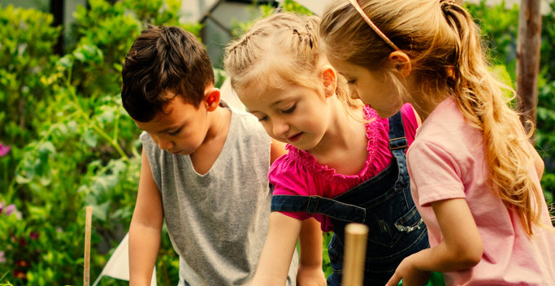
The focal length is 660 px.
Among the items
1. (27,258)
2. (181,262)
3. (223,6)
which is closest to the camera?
(181,262)

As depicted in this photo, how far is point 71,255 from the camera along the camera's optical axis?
10.3 ft

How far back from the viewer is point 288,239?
4.86ft

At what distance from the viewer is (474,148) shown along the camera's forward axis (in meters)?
1.17

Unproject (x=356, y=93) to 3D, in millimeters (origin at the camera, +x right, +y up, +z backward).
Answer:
(155, 98, -1291)

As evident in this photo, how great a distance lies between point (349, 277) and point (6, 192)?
11.5 ft

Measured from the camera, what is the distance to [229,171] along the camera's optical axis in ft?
5.98

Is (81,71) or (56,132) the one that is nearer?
(56,132)

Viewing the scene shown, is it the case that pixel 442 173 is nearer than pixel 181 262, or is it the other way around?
pixel 442 173

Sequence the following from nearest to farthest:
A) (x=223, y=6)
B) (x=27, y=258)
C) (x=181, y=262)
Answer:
1. (x=181, y=262)
2. (x=27, y=258)
3. (x=223, y=6)

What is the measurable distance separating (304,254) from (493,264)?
71 centimetres

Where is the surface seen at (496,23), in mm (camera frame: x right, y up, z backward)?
(1231, 671, -3676)

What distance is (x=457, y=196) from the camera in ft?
3.57

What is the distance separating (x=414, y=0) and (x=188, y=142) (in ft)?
2.44

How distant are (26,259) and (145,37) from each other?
6.46 feet

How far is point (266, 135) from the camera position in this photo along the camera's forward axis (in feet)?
6.11

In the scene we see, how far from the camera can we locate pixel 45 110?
3.68 m

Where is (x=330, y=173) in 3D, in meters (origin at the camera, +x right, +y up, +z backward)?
(0.12, -0.07, -1.51)

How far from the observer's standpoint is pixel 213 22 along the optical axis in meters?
4.68

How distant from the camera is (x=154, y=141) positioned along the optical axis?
1815 millimetres

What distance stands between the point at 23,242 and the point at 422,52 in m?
2.66

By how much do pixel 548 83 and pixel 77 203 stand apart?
2838mm

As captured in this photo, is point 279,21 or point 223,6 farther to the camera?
point 223,6
